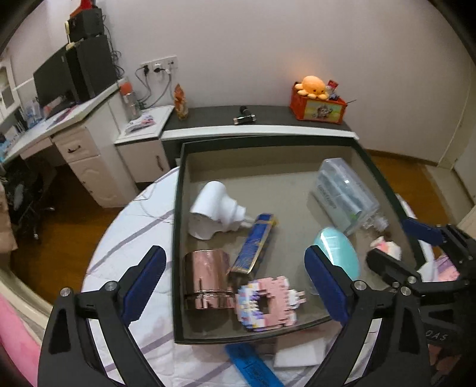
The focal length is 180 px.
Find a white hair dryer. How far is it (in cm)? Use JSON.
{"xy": [213, 208], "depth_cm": 17.8}
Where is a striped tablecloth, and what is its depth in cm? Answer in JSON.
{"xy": [134, 238], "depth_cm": 21.1}
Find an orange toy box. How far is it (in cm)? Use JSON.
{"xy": [318, 104], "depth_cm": 90.8}
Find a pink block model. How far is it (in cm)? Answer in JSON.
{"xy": [268, 304], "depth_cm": 14.6}
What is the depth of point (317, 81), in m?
0.818
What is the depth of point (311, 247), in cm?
10.5
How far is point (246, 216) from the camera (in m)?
0.221
